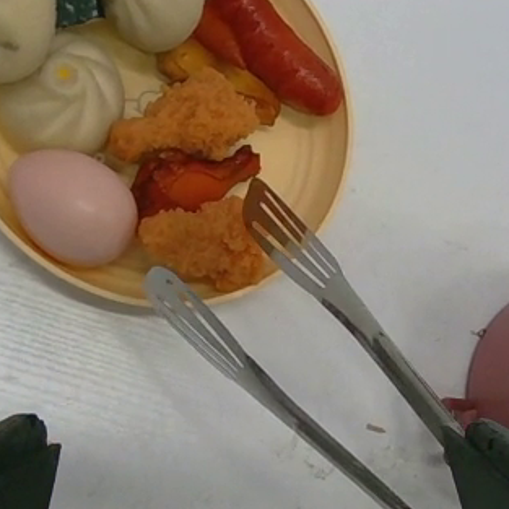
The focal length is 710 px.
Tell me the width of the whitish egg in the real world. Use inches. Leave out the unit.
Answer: 2.3
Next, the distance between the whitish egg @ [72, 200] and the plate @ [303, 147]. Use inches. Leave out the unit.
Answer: 5.5
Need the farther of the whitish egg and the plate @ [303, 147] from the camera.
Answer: plate
